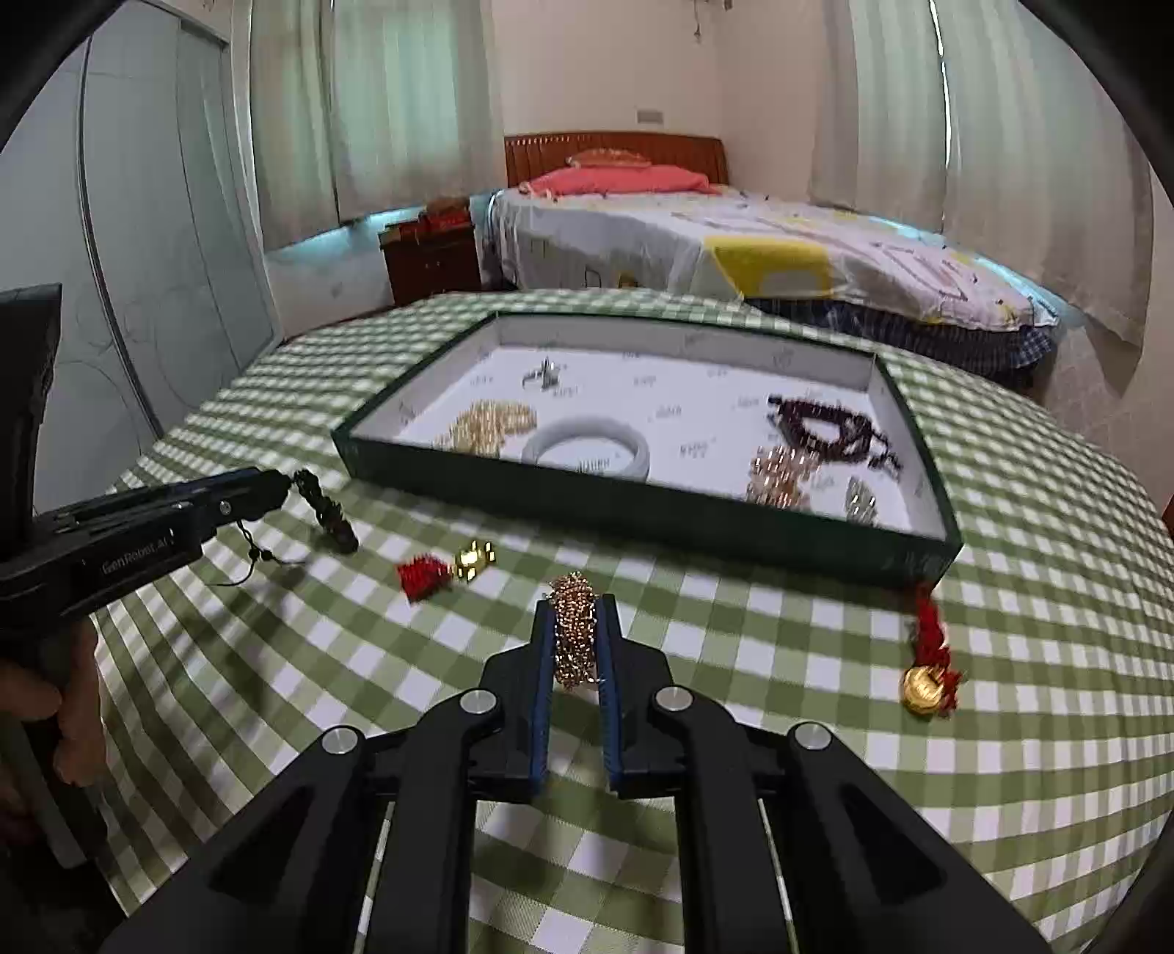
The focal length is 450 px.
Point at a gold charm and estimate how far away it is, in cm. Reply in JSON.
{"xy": [478, 555], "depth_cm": 19.8}
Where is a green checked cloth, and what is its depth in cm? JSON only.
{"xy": [295, 664], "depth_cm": 16.0}
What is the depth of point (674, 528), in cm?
18.8
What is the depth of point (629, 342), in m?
0.352
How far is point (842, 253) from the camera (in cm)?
52.5
